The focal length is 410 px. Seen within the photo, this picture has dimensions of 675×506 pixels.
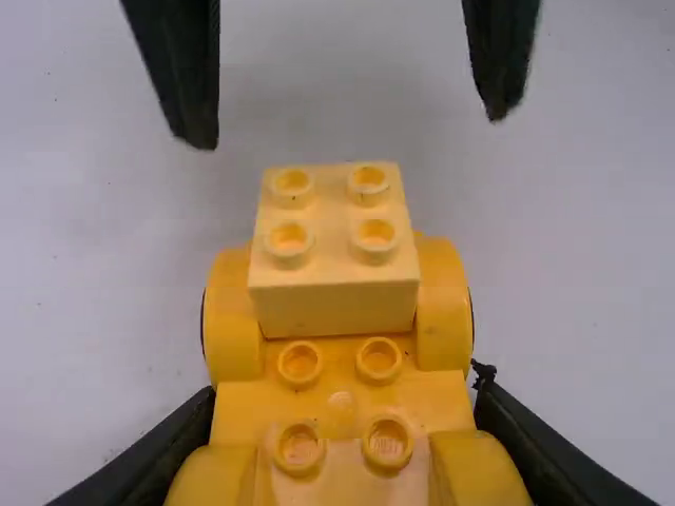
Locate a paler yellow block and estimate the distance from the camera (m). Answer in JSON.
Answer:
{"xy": [333, 306], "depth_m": 0.078}

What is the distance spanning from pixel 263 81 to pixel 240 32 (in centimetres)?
5.1

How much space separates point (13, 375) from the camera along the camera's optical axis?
108mm

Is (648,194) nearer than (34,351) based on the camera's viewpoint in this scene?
No

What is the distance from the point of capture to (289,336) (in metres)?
0.085

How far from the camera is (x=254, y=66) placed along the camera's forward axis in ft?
0.646

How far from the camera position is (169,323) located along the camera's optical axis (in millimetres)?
117

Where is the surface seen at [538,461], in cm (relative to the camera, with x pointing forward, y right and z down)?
(6.1, 2.9, 3.1)

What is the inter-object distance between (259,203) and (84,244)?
0.083 meters

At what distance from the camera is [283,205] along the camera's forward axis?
85 millimetres

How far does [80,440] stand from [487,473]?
9.3 cm

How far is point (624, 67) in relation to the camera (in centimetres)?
19.4

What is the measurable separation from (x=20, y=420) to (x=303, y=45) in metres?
0.192

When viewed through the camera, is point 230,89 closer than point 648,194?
No

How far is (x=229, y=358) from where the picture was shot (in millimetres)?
82

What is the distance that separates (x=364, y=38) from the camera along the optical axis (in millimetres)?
212

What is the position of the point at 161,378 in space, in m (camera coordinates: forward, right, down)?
(0.107, -0.048, 0.032)

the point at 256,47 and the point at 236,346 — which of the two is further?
the point at 256,47
